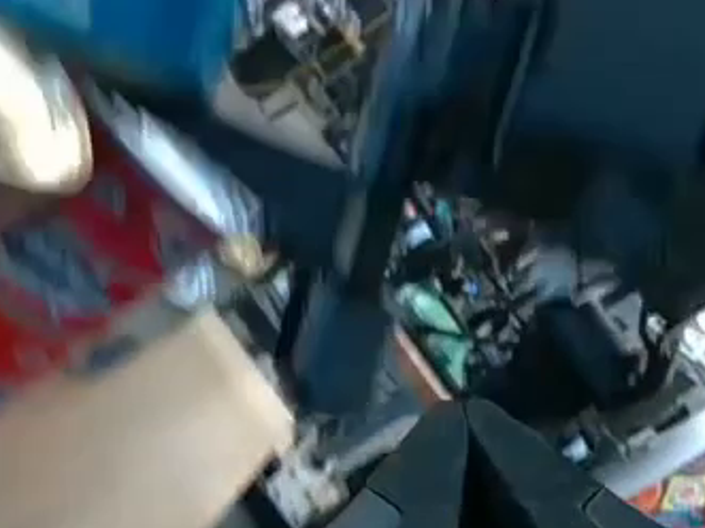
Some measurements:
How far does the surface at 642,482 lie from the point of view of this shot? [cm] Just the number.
401
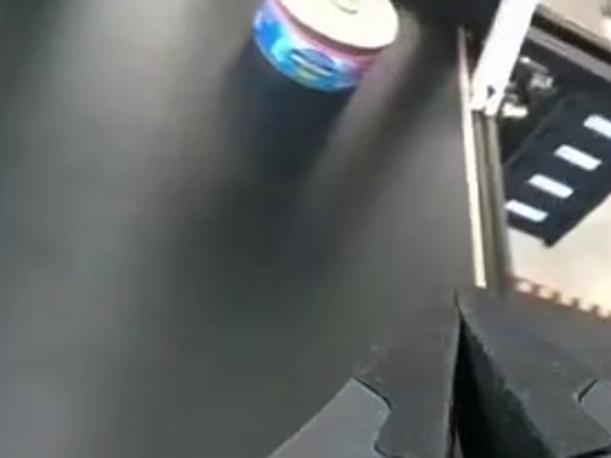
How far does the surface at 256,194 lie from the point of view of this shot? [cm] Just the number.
38
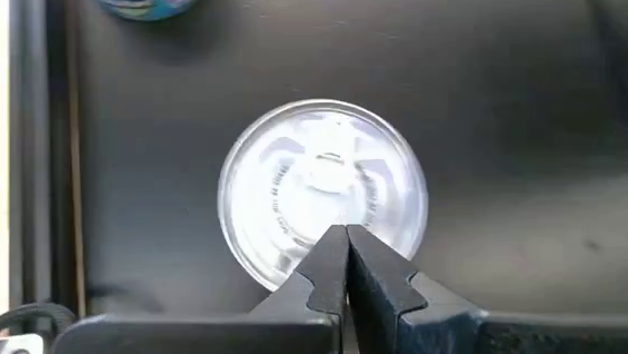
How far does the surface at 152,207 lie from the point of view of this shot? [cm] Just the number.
19
